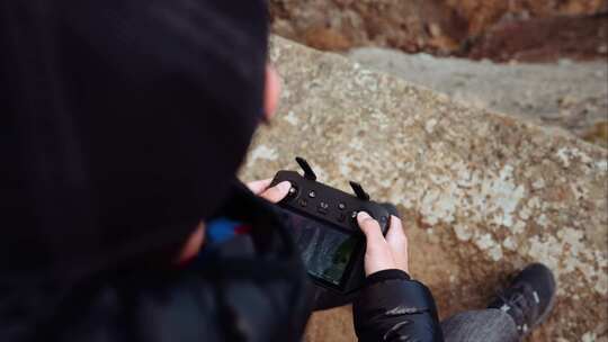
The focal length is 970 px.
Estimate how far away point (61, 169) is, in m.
0.88
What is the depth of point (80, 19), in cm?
87.0
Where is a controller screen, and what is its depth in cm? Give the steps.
Location: (323, 248)
Endpoints: (291, 212), (343, 275)
Apparent size = √((343 − 291)² + (275 − 212)²) = 82 px
True size ≈ 12.0 cm
Depth = focal length × true size / apparent size = 970 × 12.0 / 82 = 142.0 cm
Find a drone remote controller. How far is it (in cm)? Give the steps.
Location: (329, 227)
Endpoints: (297, 158), (357, 288)
Apparent size = √((357 − 297)² + (288 − 158)²) = 143 px
True size ≈ 21.1 cm
Depth = focal length × true size / apparent size = 970 × 21.1 / 143 = 143.1 cm
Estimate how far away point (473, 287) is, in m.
1.83
